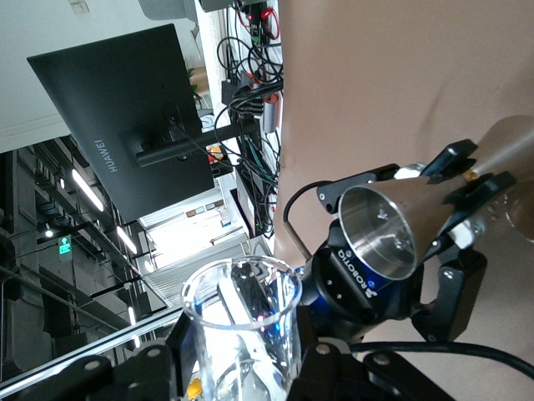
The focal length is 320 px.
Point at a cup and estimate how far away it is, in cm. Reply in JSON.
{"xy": [239, 301], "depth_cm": 16.3}
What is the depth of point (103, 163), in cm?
87.5
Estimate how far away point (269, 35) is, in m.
0.601
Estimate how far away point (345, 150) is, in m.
0.479
